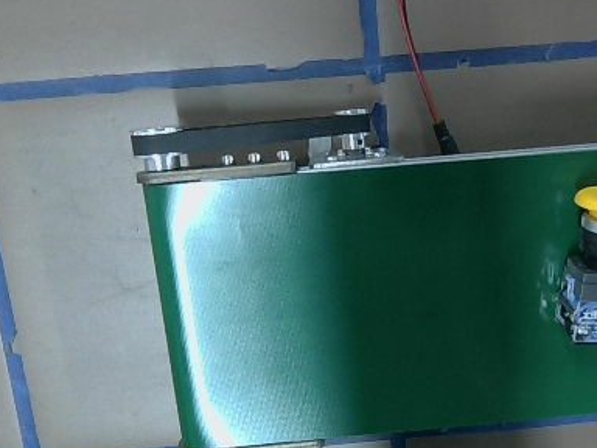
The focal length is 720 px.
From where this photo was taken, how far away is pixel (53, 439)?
480 millimeters, roughly.
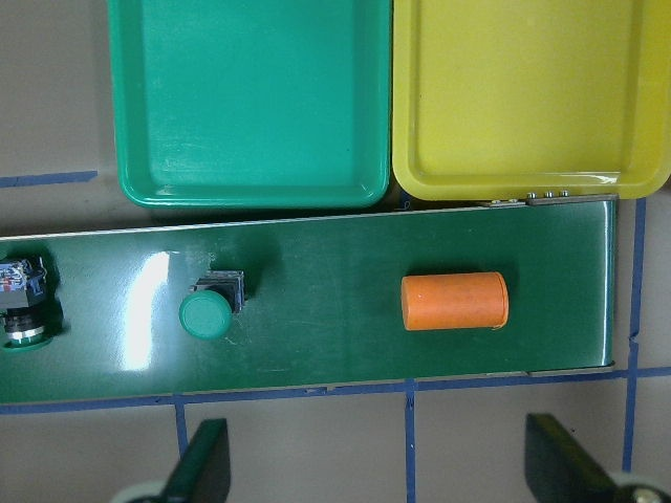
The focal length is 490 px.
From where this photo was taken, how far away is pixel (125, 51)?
441 millimeters, roughly.
